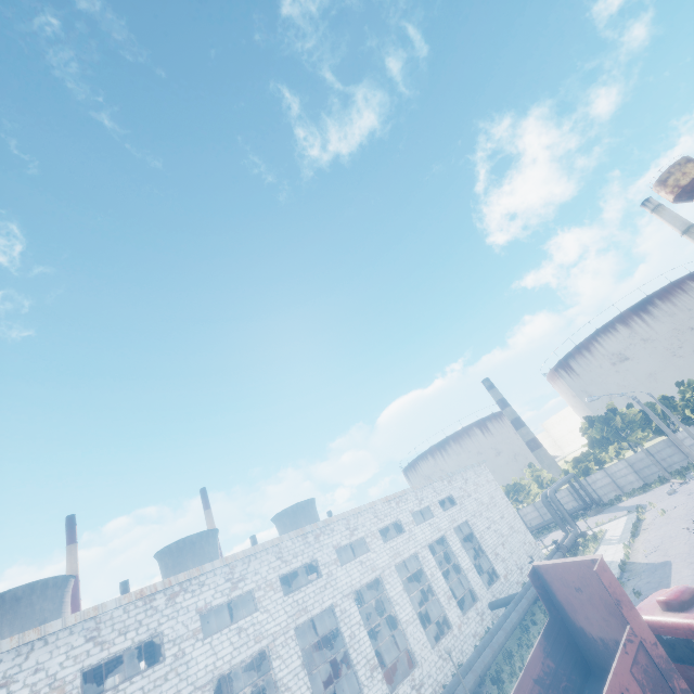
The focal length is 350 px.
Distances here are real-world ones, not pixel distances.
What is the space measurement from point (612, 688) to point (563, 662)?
3146 millimetres

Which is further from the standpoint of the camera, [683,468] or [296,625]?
[683,468]

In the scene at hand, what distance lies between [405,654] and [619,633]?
21.8m

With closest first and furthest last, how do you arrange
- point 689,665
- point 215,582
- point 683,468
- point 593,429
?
point 689,665
point 215,582
point 683,468
point 593,429

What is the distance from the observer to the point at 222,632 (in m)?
16.4

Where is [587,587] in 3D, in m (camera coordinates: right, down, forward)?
(6.08, 6.08, 8.78)

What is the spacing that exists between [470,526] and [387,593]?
13.5 meters

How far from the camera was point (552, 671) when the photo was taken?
9.24 meters

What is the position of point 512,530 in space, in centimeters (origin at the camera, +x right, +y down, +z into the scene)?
(1760, 1957, 3694)

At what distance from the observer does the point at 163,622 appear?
15398mm

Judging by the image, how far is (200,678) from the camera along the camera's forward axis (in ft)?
49.1

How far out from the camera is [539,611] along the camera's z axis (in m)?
25.0

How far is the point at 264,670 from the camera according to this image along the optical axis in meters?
31.4

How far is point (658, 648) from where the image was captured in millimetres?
7277

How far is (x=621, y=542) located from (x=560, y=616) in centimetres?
2771

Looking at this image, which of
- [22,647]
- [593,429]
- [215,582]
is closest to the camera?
[22,647]

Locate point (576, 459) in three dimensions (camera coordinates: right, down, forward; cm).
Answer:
(3484, 1705, 5272)

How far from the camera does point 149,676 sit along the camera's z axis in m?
14.1

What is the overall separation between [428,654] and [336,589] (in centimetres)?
755

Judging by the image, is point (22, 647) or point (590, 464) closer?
point (22, 647)

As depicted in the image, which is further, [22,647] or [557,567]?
[22,647]

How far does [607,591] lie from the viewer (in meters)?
7.83

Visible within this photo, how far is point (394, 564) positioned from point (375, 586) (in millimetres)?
20412
